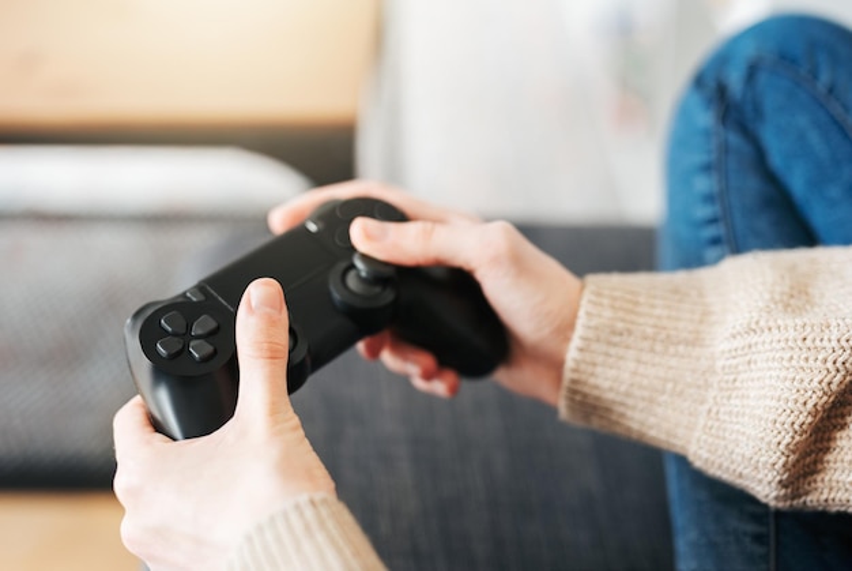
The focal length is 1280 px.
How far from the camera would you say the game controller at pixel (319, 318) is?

roughly 20.3 inches

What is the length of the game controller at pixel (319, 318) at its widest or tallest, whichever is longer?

roughly 5.7 inches

